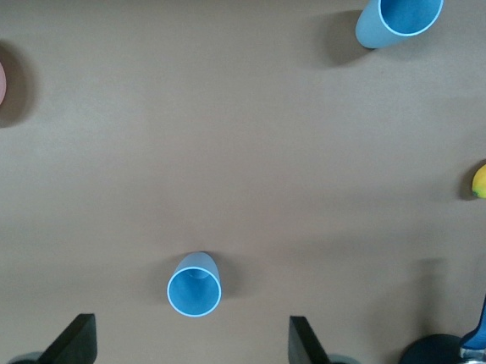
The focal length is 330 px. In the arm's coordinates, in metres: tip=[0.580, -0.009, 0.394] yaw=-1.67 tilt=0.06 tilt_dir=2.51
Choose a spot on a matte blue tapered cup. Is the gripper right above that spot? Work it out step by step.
Matte blue tapered cup: at (387, 31)
Spot straight below the gripper: (214, 201)
Offset right in the image ≈ 0.225 m
Offset up in the image ≈ 0.232 m
Image right, in the arm's axes = (cos(yaw), sin(yaw)) = (cos(-1.67), sin(-1.67)) = (-0.099, -0.995)
Image up, in the arm's axes = (-sin(yaw), cos(yaw)) = (0.995, -0.099)
Move = offset right * image right + offset up * image up = 0.225 * (-0.099, -0.995) + 0.232 * (0.995, -0.099) = (0.209, -0.247) m
Target = tip + move = (0.580, -0.009) + (0.209, -0.247) = (0.789, -0.256) m
Length of the move = sqrt(0.209^2 + (-0.247)^2) = 0.324 m
Lined up (within 0.02 m)? 0.324 >= 0.02, so no
